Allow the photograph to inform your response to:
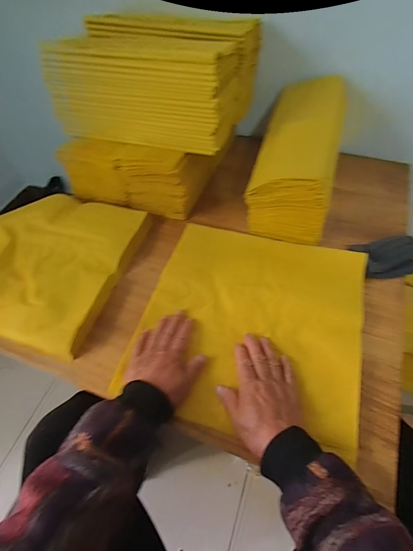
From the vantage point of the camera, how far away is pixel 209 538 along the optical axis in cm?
69.3

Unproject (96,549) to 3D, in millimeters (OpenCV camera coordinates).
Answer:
(-98, 244, 277)

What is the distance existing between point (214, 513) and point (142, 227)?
0.67 meters

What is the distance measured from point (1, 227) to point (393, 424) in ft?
2.32

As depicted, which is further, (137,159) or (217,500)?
(217,500)

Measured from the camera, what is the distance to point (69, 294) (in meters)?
0.49

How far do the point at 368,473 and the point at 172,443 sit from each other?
55.5 cm

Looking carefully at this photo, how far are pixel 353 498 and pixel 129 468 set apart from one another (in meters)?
0.21

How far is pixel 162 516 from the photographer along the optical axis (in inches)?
28.62

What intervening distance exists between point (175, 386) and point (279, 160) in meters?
0.39

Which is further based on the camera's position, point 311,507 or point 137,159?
point 137,159

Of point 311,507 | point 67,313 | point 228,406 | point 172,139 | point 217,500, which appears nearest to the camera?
point 311,507

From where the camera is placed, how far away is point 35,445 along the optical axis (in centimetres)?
43.8

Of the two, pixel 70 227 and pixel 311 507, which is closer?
pixel 311 507

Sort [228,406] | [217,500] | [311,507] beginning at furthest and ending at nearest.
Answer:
1. [217,500]
2. [228,406]
3. [311,507]

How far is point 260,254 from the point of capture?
0.54 metres

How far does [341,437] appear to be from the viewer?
0.37m

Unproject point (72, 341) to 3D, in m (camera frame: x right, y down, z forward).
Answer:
(-0.196, 0.096, 0.454)

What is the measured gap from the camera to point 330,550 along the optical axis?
0.26 meters

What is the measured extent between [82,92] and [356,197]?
0.54m

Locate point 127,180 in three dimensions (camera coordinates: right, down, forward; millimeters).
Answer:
(-149, -178, 586)

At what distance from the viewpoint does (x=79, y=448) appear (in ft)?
0.98

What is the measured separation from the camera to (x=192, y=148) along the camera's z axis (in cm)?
52.6
